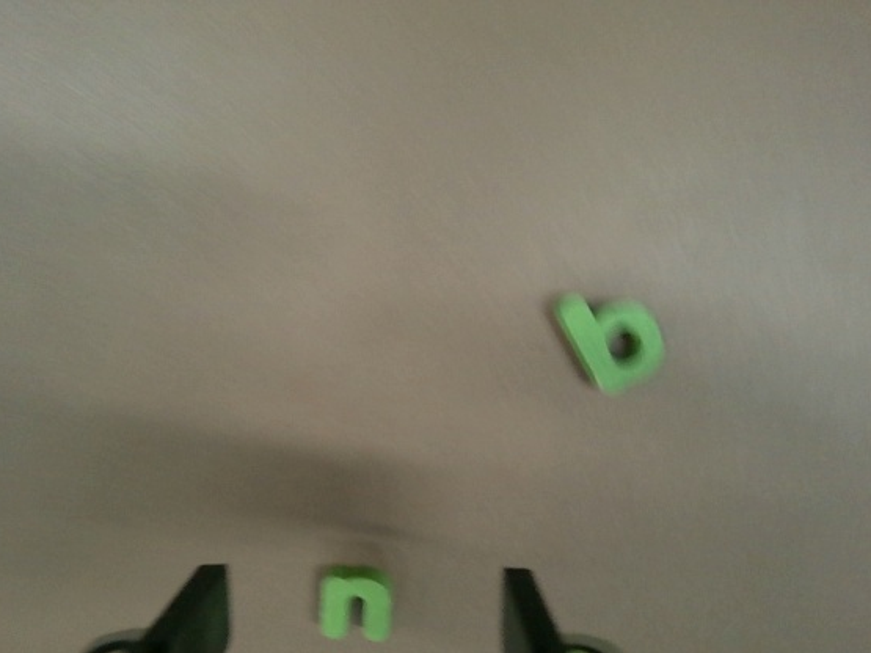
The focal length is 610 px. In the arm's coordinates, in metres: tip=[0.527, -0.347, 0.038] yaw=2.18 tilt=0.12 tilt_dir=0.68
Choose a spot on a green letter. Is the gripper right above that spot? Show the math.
Green letter: at (346, 584)
Going straight down, the gripper lands at: (370, 542)
Error right in the image ≈ -0.008 m
Error up in the image ≈ -0.011 m
Image right, in the arm's axes = (cos(yaw), sin(yaw)) = (cos(2.18), sin(2.18)) = (-0.572, 0.820)
Image up, in the arm's axes = (-sin(yaw), cos(yaw)) = (-0.820, -0.572)
Move = error right * image right + error up * image up = -0.008 * (-0.572, 0.820) + (-0.011) * (-0.820, -0.572) = (0.014, 0.000) m
Target = tip + move = (0.527, -0.347) + (0.014, 0.000) = (0.541, -0.347) m
Distance to move = sqrt(0.014^2 + 0.000^2) = 0.014 m
Lined up (within 0.02 m)? 0.014 < 0.02, so yes
